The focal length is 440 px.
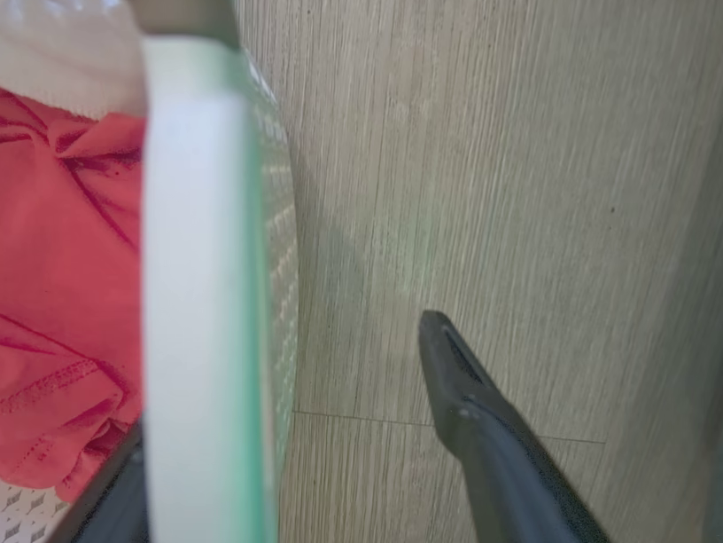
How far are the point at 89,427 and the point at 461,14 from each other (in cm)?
24.2

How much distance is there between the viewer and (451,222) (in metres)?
0.209

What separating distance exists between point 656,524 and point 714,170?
19.8cm

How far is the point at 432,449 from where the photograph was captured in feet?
0.805

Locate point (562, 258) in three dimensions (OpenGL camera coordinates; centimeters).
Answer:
(9.3, 0.6, -21.2)

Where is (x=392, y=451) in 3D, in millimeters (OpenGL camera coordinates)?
(16, -97, -243)

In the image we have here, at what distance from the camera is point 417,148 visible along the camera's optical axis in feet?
0.659

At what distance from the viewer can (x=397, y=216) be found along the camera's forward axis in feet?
0.687

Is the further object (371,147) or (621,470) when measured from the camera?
(621,470)

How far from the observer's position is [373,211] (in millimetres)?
209

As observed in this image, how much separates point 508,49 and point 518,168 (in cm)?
5.1

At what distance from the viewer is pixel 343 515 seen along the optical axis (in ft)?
0.850

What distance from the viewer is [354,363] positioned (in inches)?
9.04

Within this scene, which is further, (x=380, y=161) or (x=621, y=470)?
(x=621, y=470)

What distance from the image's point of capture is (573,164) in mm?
200

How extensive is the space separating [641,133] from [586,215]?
41 mm

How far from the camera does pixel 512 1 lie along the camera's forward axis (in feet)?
0.599

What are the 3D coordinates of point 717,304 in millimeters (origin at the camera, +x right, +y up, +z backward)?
(168, -16, -218)

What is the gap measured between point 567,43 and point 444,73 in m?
0.052

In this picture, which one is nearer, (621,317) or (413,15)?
(413,15)
